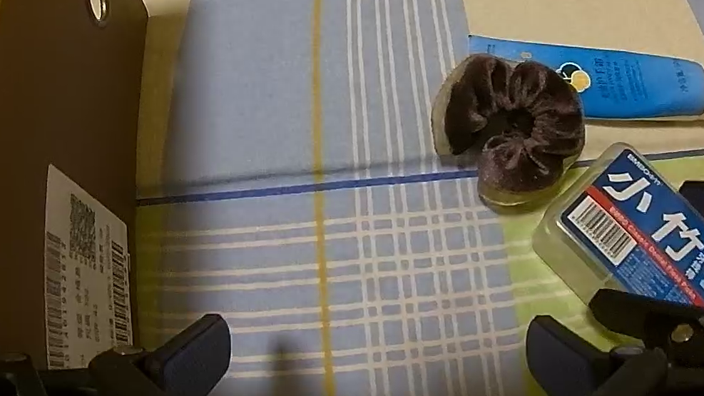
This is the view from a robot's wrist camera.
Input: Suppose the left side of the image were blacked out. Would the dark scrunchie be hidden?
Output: no
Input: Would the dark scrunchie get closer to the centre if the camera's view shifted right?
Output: yes
